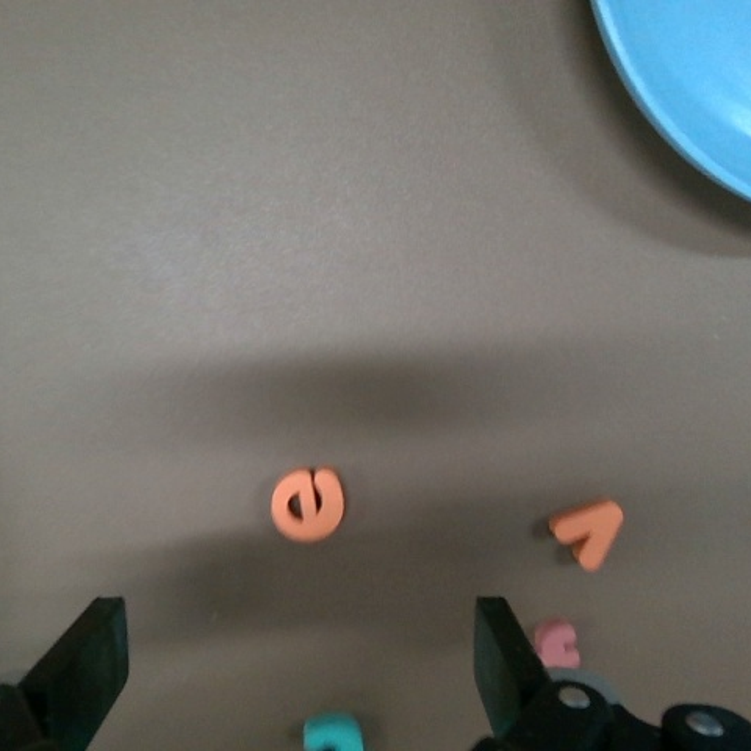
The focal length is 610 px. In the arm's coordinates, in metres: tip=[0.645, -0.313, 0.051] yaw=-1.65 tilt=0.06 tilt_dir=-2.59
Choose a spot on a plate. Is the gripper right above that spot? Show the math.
Plate: pixel (733, 79)
Where the gripper would land: (305, 536)
Gap right in the picture: about 0.152 m
Gap up in the picture: about 0.158 m
Picture right, in the arm's axes = (cos(yaw), sin(yaw)) = (cos(-1.65), sin(-1.65)) = (-0.079, -0.997)
Picture up, in the arm's axes = (-sin(yaw), cos(yaw)) = (0.997, -0.079)
Move = gap right * picture right + gap up * picture up = 0.152 * (-0.079, -0.997) + 0.158 * (0.997, -0.079) = (0.146, -0.164) m
Goal = tip + move = (0.645, -0.313) + (0.146, -0.164) = (0.791, -0.477) m
Length of the move = sqrt(0.146^2 + (-0.164)^2) = 0.220 m
Lined up (within 0.02 m)? 0.220 >= 0.02, so no
